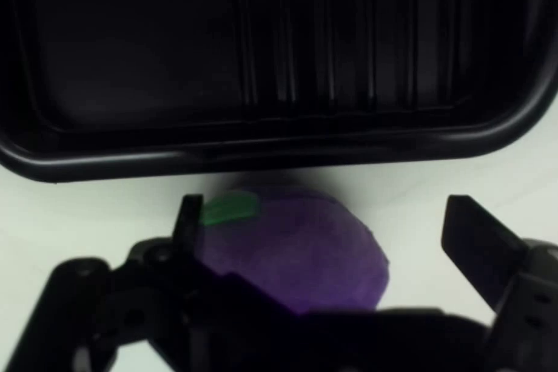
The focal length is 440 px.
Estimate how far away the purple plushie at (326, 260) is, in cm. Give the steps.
True span ≈ 5.9 cm
Endpoints: (243, 219), (384, 290)
Span in the image = √((384 − 243)² + (290 − 219)²) = 158 px
Depth = focal length × true span ÷ span in the image = 440 × 5.9 ÷ 158 = 16.4 cm
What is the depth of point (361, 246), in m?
0.164
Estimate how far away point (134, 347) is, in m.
0.243
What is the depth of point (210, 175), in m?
0.214
